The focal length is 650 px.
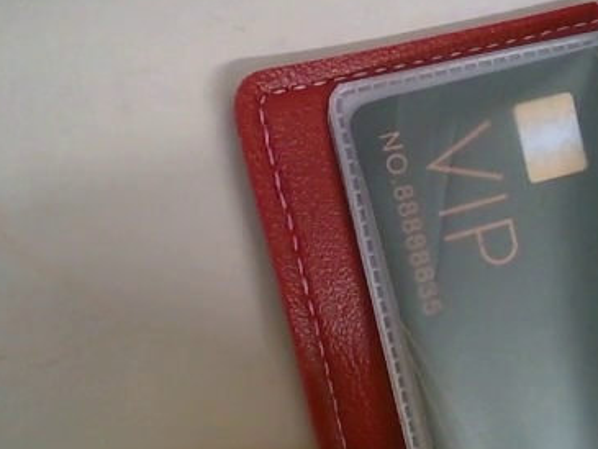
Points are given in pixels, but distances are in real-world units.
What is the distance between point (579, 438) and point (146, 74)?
7.8 cm

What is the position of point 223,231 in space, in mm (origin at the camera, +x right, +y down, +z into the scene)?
(-10, 1, 87)

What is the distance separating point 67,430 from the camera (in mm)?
83

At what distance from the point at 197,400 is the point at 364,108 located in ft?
0.148

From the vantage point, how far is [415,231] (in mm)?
87

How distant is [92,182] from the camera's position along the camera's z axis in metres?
0.083

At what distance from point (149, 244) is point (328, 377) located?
0.030m

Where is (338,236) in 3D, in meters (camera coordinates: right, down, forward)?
(0.005, 0.002, 0.086)

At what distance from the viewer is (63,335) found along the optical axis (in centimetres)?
8.2

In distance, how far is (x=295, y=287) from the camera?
8.7 cm

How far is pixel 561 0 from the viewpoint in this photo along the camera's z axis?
0.097 metres

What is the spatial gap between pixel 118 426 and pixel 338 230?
39 millimetres

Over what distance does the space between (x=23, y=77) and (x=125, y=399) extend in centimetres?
4.3

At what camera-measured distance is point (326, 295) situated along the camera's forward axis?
0.087 meters

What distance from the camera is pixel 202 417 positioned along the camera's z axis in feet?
0.285

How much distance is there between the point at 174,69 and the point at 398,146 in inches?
1.23

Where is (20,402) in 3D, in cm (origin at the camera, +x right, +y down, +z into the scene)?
(-3.6, 2.3, 8.1)

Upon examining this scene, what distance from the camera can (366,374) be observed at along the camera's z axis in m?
0.088
